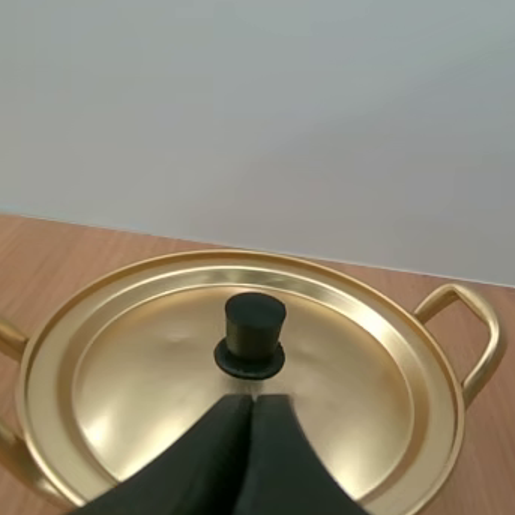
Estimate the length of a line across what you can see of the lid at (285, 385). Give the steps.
Physical span: about 16.0 cm
Edge pixels: (23, 368), (461, 398)
Apparent span = sqrt((461 - 23)^2 + (398 - 368)^2) = 439 px
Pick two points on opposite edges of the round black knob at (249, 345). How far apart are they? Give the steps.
Physical span: about 3.2 cm
Edge pixels: (247, 377), (253, 293)
Apparent span = sqrt((253 - 247)^2 + (377 - 293)^2) = 84 px
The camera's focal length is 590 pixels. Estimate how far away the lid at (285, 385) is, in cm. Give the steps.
Distance = focal length * physical span / apparent span = 590 * 16.0 / 439 = 21.5 cm
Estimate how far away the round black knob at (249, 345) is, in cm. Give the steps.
Distance = focal length * physical span / apparent span = 590 * 3.2 / 84 = 22.5 cm
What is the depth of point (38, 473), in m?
0.17
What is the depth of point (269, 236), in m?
0.43
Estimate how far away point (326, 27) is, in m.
0.35
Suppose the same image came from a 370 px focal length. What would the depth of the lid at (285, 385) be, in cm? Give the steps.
Distance = focal length * physical span / apparent span = 370 * 16.0 / 439 = 13.5 cm
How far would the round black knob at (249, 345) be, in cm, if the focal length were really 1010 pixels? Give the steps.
Distance = focal length * physical span / apparent span = 1010 * 3.2 / 84 = 38.5 cm
